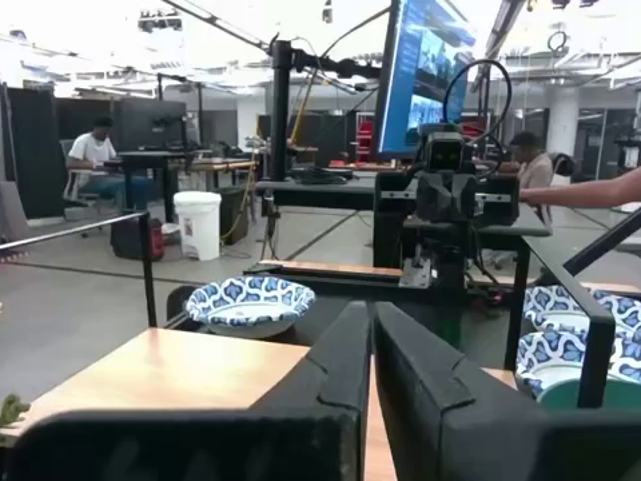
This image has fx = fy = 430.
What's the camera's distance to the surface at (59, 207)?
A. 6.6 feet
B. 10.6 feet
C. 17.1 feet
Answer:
C
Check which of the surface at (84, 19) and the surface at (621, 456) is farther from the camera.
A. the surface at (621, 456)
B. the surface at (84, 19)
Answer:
B
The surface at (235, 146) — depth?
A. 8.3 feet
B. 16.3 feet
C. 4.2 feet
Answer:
B
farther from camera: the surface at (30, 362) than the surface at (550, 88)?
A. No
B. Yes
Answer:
A
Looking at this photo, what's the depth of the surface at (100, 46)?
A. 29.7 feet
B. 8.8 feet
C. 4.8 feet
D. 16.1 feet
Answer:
D
